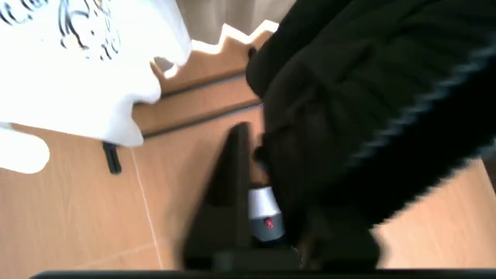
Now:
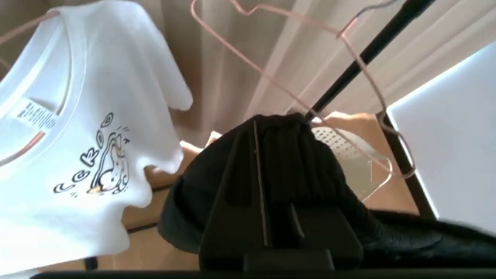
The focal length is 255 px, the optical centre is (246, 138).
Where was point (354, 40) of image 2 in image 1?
out of view
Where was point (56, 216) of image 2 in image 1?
[23, 63]
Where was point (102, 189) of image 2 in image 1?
[81, 43]
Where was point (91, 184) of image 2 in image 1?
[59, 24]
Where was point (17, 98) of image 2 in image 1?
out of view
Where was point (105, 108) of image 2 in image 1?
out of view
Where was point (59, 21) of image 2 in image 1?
out of view
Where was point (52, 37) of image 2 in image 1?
out of view
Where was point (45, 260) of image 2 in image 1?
[24, 116]
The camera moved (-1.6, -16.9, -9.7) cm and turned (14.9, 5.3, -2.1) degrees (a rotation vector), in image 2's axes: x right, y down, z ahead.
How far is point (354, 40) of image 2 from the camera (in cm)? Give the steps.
In image 1: out of view, so can't triangulate
Depth: about 80.2 cm
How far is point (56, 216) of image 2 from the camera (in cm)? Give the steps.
In image 1: (23, 63)
Lens distortion: small
Without the rotation = (23, 63) rotated by (-14.9, -5.3, 2.1) degrees = (-8, 119)
Parallax in y = 119 - 216 = -97 px
Pixels from centre = 119 - 138 = -19 px
Depth = (focal length * move down - pixels from centre * move ahead) / parallax = (255 * (-16.9) - (-19) * (-9.7)) / (-97) = (-4309.5 - 184.3) / (-97) = -4493.8 / (-97) = 46.3 cm
